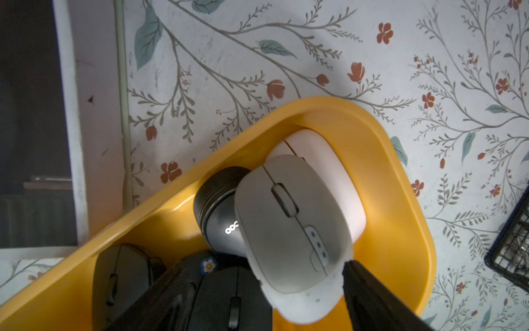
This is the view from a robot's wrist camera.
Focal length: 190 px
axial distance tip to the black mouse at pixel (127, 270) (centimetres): 1.6
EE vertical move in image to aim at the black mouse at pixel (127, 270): down
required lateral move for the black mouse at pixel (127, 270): left
